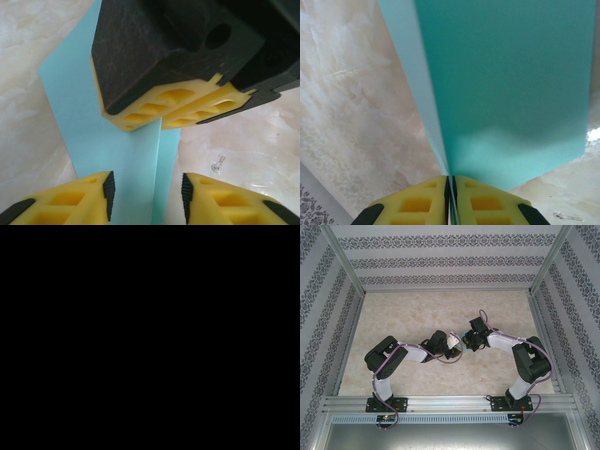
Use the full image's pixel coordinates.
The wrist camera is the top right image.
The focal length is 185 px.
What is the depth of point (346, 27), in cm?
12.8
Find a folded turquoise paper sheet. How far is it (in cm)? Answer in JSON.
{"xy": [506, 93], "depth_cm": 8.5}
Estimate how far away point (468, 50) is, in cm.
8.3
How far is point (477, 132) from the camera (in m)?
0.103
